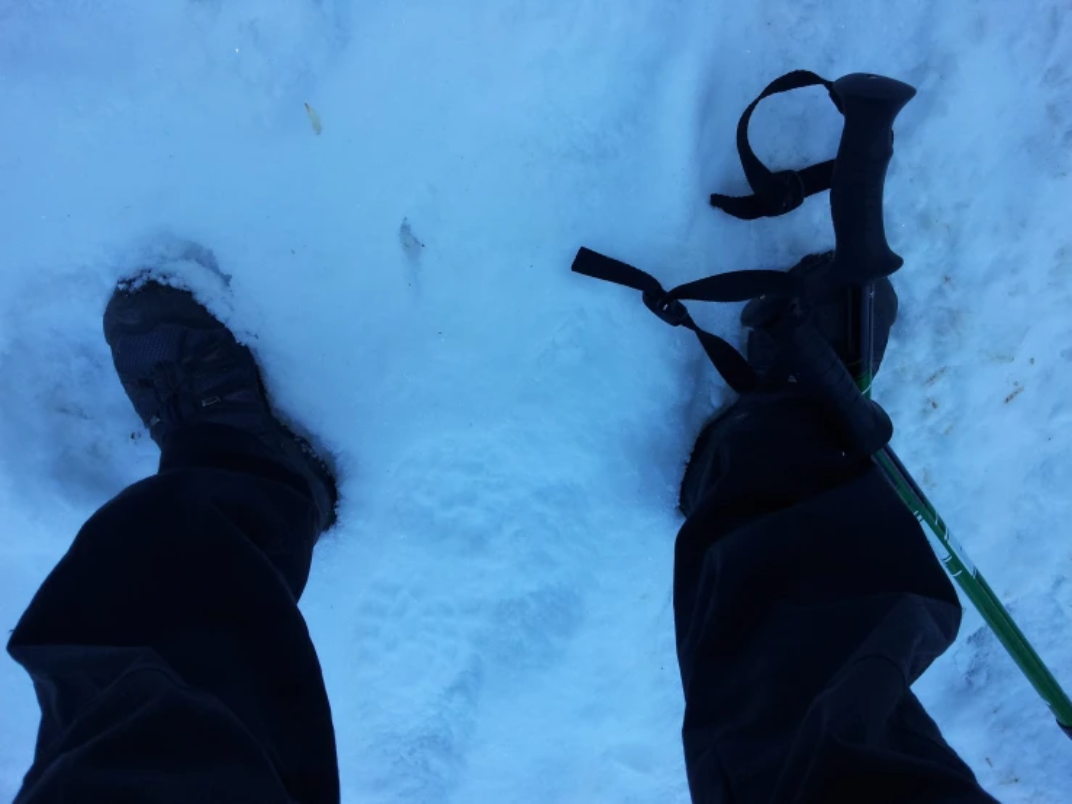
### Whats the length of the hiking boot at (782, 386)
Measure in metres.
0.258 m

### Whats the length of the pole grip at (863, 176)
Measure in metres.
0.166 m

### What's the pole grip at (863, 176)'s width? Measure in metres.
0.041 m

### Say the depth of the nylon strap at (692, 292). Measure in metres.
0.789 m

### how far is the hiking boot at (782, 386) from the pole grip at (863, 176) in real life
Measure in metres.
0.177 m

